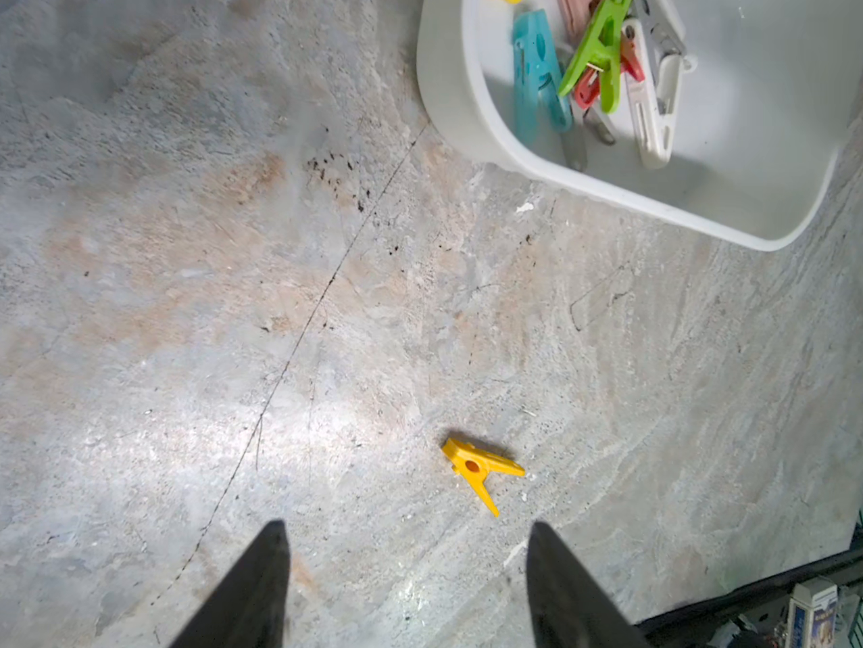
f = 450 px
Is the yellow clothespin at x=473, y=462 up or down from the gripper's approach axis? Down.
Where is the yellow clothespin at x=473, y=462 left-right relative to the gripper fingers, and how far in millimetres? Right by 37 millimetres.
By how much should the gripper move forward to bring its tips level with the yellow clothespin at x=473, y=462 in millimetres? 123 millimetres.
